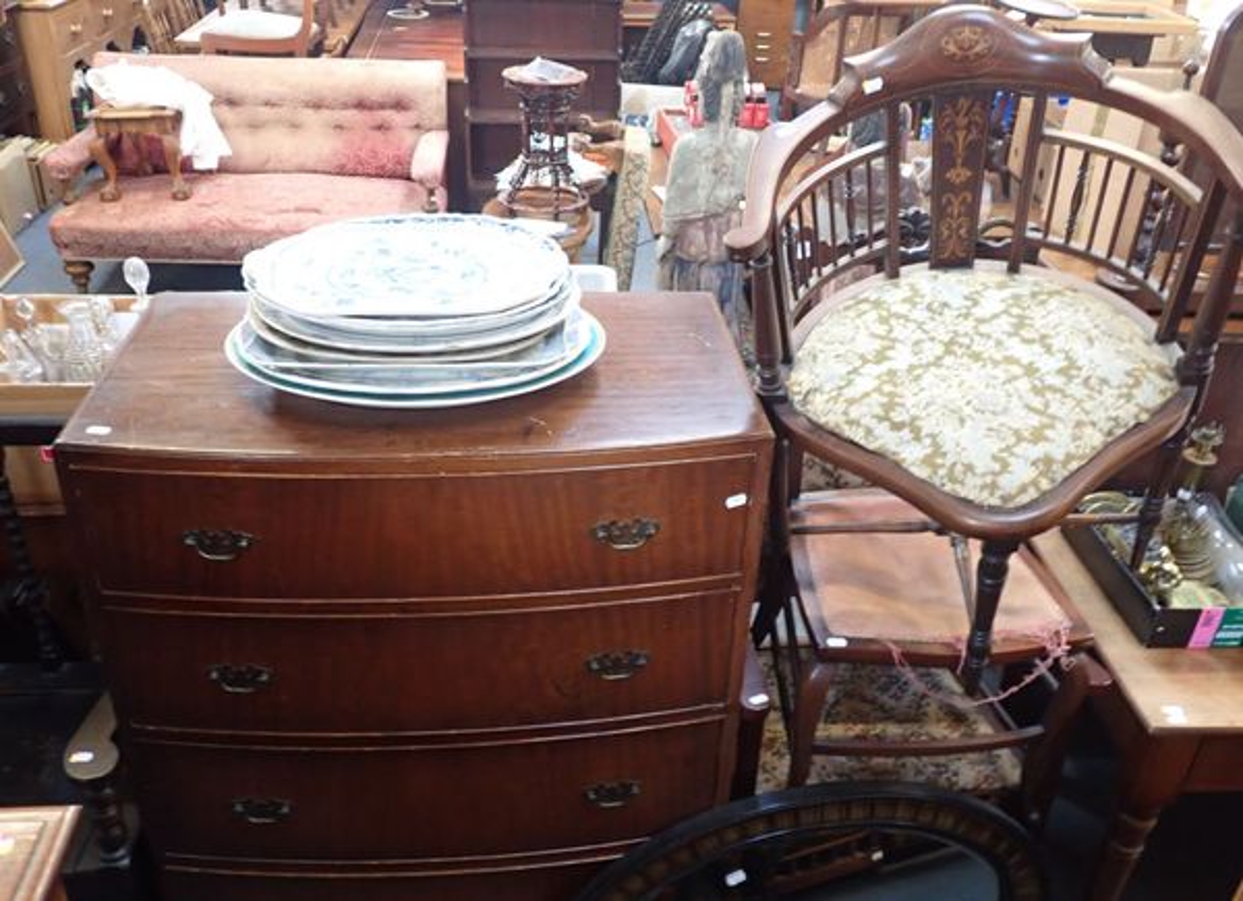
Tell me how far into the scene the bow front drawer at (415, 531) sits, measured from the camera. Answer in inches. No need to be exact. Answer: Somewhere near 82 in.
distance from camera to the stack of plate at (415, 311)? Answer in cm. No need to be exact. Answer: Depth: 205 cm.
